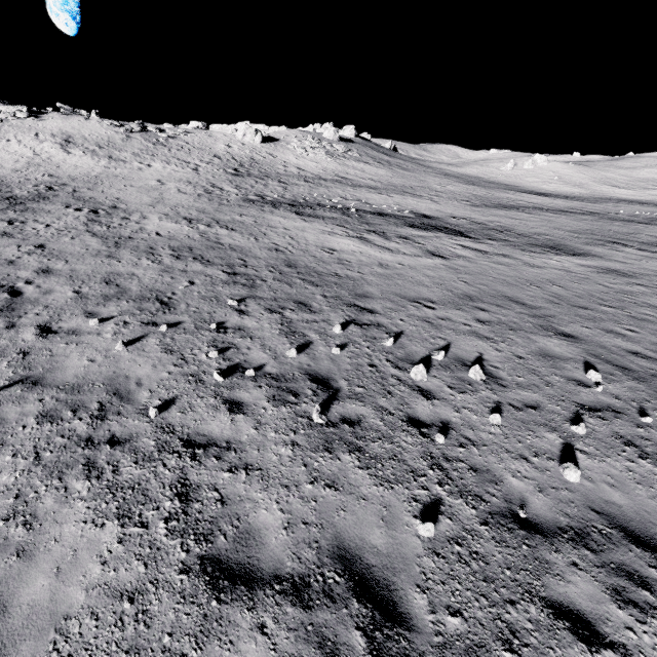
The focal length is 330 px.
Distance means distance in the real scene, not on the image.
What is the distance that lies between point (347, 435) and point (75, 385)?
222 inches

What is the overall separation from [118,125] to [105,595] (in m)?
56.9

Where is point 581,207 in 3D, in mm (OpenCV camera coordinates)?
(30427, -14504, 39500)

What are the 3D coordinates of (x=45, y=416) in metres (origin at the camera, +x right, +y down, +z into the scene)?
(-5.15, 1.60, 5.98)

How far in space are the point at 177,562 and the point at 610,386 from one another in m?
9.81

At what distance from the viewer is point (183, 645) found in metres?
3.44

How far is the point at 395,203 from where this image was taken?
3198 centimetres

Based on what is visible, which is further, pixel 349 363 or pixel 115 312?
pixel 115 312

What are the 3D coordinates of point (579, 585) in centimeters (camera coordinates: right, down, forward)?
(321, 328, 420)

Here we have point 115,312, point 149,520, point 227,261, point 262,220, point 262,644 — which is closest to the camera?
point 262,644

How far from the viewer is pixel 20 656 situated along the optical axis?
10.8ft

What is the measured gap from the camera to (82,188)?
968 inches

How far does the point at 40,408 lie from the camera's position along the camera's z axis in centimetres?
614

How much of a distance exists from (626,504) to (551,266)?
14907 mm

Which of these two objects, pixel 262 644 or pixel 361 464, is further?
pixel 361 464

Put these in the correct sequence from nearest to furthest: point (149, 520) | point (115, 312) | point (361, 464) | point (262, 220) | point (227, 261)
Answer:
point (149, 520)
point (361, 464)
point (115, 312)
point (227, 261)
point (262, 220)

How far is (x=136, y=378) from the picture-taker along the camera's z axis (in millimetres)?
7059

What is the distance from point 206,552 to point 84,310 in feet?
27.0

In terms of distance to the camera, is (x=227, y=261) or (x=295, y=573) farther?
(x=227, y=261)

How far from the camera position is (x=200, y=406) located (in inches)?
255

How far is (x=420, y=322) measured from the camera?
34.0ft

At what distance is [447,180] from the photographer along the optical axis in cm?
5259

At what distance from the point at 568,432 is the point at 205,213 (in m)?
21.7
